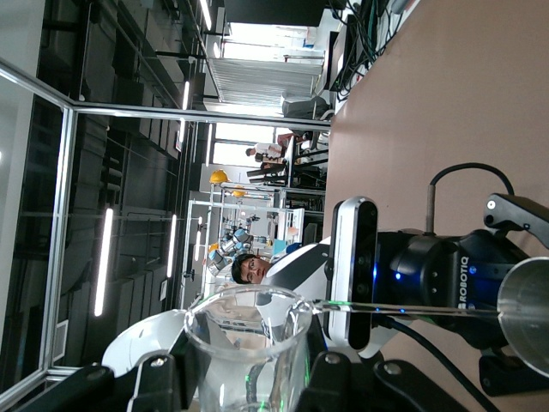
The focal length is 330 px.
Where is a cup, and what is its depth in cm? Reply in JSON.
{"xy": [246, 330], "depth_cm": 15.9}
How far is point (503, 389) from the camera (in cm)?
23.1
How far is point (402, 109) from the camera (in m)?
0.701
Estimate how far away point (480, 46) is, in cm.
45.0
